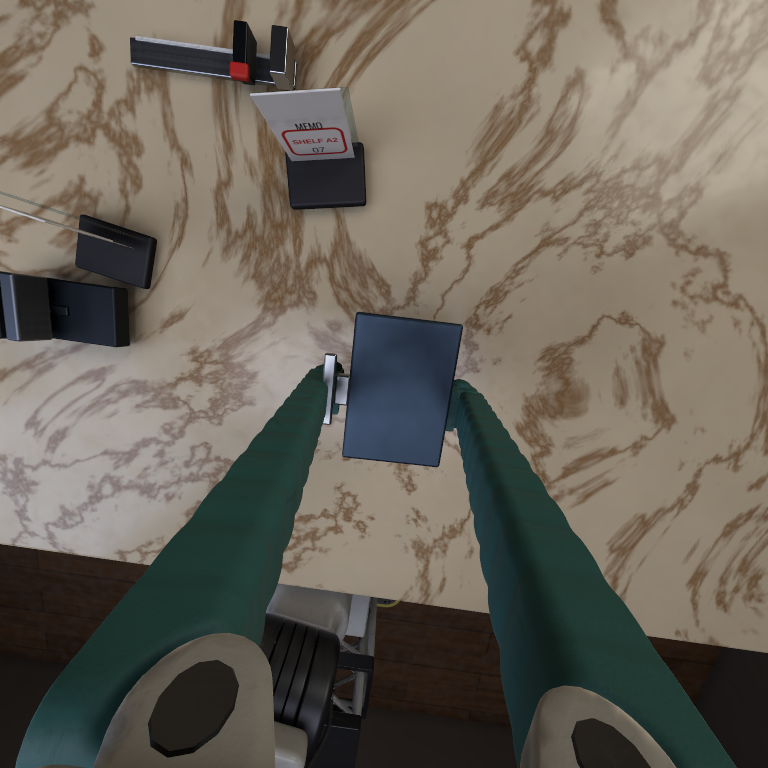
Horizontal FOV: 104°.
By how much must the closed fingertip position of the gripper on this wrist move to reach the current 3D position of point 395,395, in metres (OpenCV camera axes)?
(0.000, -0.001, -0.045)

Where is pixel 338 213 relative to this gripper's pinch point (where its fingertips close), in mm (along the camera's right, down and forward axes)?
(-66, -222, 69)

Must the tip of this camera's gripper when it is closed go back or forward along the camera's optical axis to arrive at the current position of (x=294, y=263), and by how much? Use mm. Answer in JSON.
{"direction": "forward", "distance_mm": 82}

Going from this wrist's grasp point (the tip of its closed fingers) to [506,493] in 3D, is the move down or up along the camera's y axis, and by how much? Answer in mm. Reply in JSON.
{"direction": "down", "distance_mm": 29}

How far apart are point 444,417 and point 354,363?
91 mm

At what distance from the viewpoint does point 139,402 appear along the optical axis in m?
0.43

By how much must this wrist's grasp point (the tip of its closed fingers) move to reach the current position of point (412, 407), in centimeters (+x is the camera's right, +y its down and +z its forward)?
(1.5, 1.0, -4.3)

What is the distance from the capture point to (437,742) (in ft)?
4.63

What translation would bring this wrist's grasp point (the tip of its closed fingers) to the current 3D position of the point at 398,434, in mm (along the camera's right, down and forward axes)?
(3, 34, -37)

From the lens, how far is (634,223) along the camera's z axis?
1.194 ft

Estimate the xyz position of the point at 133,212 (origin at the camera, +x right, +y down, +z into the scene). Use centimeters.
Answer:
(-31.7, -21.7, 37.8)

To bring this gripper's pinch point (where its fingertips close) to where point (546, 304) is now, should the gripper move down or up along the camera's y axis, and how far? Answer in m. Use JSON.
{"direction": "up", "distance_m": 0.113}

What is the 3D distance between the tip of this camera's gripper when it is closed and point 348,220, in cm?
23.2

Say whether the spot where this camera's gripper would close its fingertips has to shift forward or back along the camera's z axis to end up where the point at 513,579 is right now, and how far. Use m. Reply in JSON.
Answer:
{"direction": "back", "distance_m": 0.223}

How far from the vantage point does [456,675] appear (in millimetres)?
1449

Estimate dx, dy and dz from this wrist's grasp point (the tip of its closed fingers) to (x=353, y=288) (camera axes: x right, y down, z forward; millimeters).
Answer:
(-50, -135, 86)

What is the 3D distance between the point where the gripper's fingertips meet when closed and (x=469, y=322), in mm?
164

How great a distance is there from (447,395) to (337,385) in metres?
0.09

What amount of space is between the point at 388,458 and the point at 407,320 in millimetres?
123

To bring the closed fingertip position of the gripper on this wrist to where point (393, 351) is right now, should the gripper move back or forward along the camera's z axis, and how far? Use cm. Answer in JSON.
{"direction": "back", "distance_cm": 5.3}
